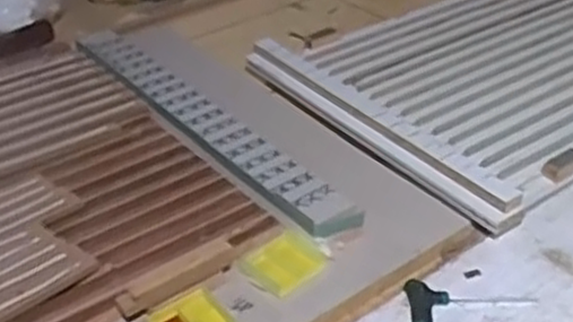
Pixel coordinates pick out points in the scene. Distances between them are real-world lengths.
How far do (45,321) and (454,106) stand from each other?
574mm

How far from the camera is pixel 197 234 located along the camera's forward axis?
2.800ft

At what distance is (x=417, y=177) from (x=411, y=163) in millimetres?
33

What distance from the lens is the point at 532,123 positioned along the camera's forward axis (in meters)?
1.014

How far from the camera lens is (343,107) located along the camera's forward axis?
104.2 centimetres

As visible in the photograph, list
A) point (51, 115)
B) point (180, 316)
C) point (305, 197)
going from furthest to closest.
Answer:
point (51, 115) > point (305, 197) > point (180, 316)

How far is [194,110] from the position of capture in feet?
3.361

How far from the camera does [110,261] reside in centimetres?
82.7

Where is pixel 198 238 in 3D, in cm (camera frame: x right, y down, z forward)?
(-9.0, 8.0, 84.4)

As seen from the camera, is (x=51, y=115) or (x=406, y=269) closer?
(x=406, y=269)

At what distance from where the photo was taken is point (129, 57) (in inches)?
45.13

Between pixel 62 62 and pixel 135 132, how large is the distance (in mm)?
225

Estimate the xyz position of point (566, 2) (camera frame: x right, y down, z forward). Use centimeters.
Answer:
(46.4, -26.2, 128.2)

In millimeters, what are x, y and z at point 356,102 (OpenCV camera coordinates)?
(93, -78, 1056)

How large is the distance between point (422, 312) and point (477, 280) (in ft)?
0.250

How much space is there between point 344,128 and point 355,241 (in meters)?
0.206

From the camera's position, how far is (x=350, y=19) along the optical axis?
1339mm

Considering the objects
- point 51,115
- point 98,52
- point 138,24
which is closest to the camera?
point 51,115

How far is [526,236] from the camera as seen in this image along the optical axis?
0.850 m

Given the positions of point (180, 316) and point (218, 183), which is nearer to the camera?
point (180, 316)

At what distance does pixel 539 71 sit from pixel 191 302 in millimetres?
620

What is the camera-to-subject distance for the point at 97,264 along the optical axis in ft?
2.695

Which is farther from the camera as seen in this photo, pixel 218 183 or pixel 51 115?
pixel 51 115
